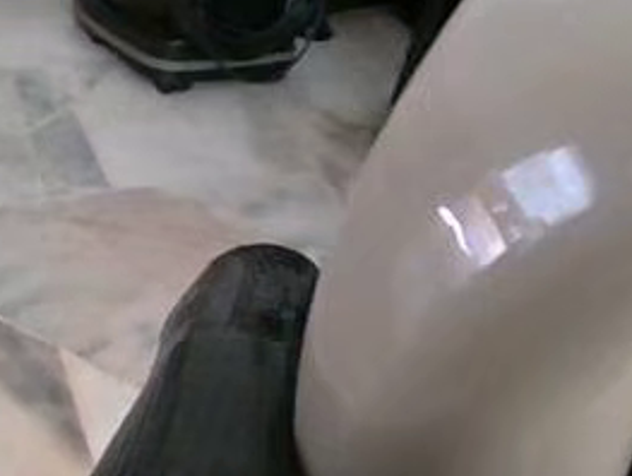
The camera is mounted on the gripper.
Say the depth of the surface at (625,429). About 59mm.
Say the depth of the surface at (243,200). About 1353mm.
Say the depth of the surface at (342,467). About 61mm.
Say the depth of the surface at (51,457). About 943mm.
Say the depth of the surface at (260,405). About 68mm.
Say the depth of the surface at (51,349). About 1054mm.
